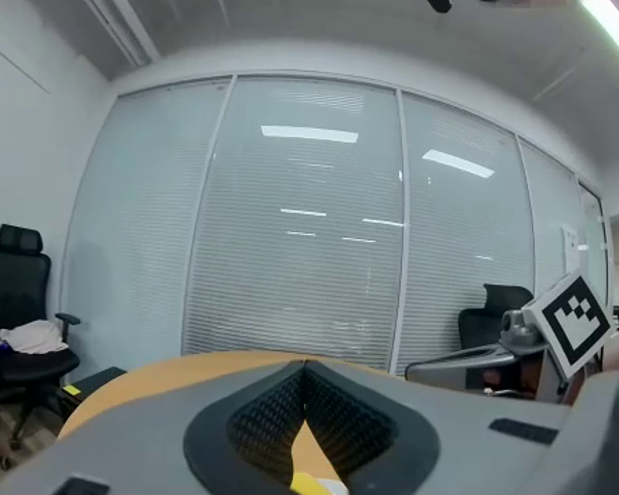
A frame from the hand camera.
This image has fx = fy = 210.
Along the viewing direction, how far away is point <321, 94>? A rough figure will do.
Point <321, 94> sits about 116 centimetres away.
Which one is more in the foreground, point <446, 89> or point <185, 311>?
Should be point <185, 311>.
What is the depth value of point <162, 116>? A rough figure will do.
112 centimetres.
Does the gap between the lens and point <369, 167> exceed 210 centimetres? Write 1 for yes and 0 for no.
0
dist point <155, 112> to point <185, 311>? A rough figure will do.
Somewhere around 139 centimetres.
